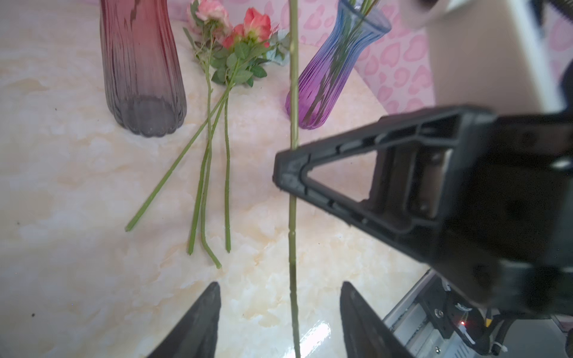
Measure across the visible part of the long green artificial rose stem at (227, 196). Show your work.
True size ≈ 27.2 cm
Edges: (226, 99), (228, 252)
Size in the image = sqrt((228 - 226)^2 + (252 - 99)^2) = 153 px
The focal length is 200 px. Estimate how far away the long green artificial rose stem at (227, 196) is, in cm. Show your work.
Depth = focal length * true size / size in the image = 200 * 27.2 / 153 = 35.6 cm
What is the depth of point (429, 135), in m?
0.09
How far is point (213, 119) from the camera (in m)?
0.38
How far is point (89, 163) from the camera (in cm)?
26.2
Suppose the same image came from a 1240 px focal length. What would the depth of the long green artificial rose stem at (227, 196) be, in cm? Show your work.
Depth = focal length * true size / size in the image = 1240 * 27.2 / 153 = 220.4 cm
